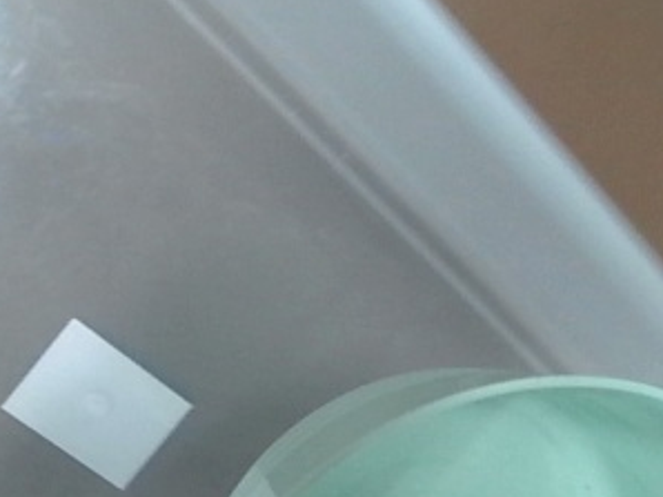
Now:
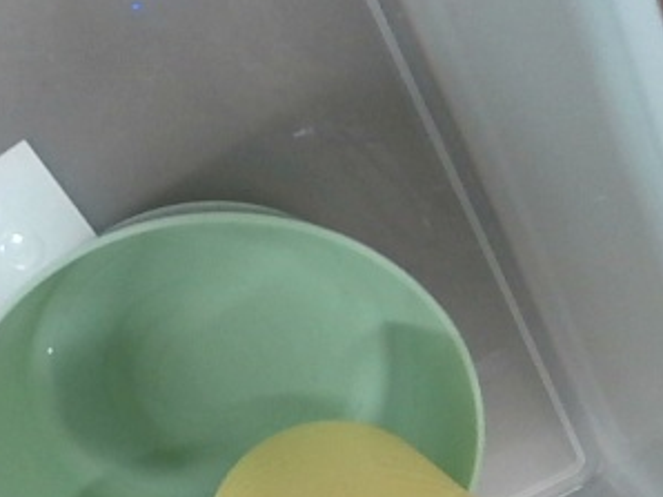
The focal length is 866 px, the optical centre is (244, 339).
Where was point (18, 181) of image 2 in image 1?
[78, 351]
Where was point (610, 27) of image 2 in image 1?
[471, 101]
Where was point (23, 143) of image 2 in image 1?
[74, 321]
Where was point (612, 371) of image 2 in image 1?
[589, 343]
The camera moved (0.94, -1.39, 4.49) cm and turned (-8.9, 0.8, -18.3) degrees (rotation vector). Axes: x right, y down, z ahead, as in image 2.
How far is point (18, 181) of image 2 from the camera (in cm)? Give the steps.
In image 1: (78, 351)
Lens distortion: small
With the camera's turn undone = (78, 351) rotated by (8.9, -0.8, 18.3) degrees = (89, 162)
Disparity in x = 89 - 18 = 71 px
Pixels from centre = 89 - 244 = -155 px
Depth = (focal length * move right - pixels from centre * move ahead) / disparity = (866 * 0.94 - (-155) * 4.49) / 71 = (814.04 - (-695.95)) / 71 = 1509.99 / 71 = 21.3 cm
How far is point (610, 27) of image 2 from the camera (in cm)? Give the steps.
In image 1: (471, 101)
Lens distortion: small
With the camera's turn undone = (471, 101) rotated by (8.9, -0.8, 18.3) degrees = (557, 40)
Disparity in x = 557 - 610 = -53 px
Pixels from centre = 557 - 244 = 313 px
Depth = (focal length * move right - pixels from centre * move ahead) / disparity = (866 * 0.94 - 313 * 4.49) / (-53) = (814.04 - 1405.37) / (-53) = -591.33 / (-53) = 11.2 cm
